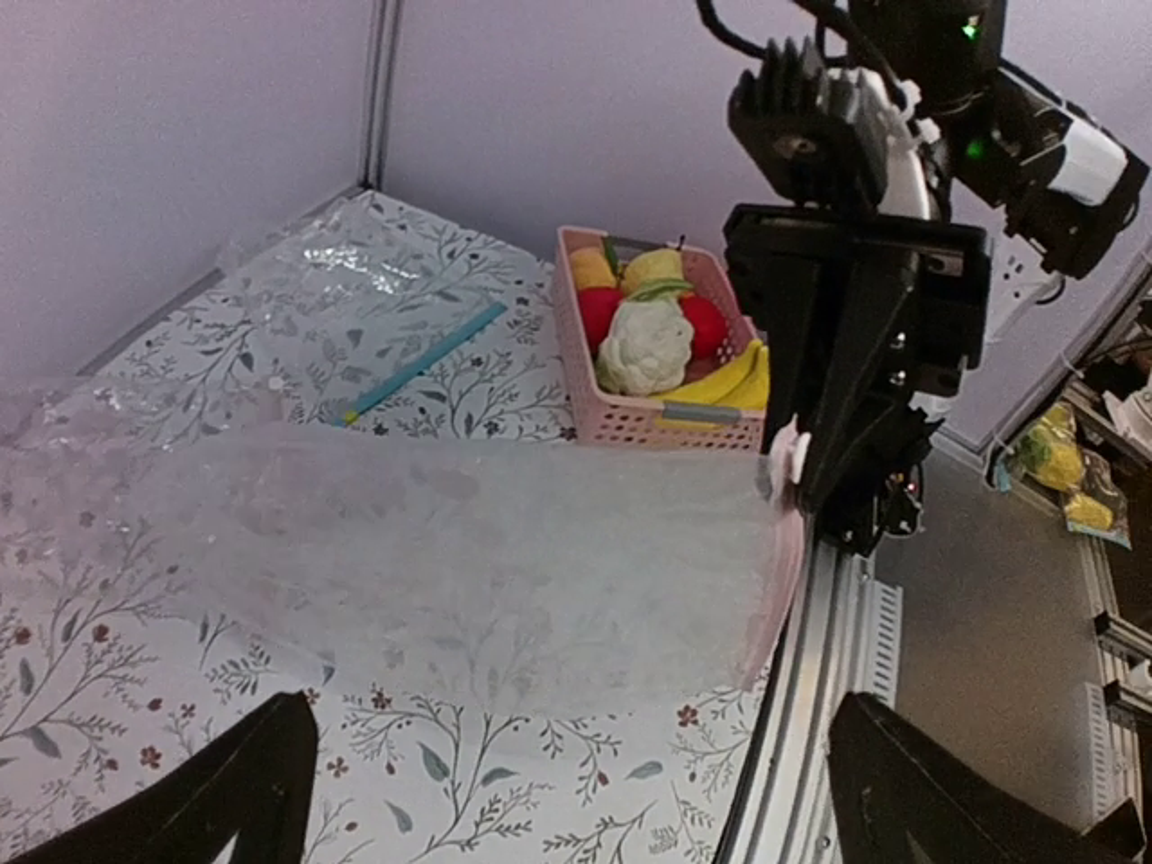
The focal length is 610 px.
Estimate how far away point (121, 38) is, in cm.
37.1
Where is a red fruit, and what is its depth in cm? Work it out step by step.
Pixel: (710, 328)
Opposite edges: (699, 297), (713, 355)
Apparent span = √((713 - 699)² + (355 - 297)²) = 60 px
Actual span ≈ 6.8 cm
Distance = focal length · actual span / apparent span = 610 · 6.8 / 60 = 69.1 cm
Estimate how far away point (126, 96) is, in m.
0.413
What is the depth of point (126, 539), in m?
0.404
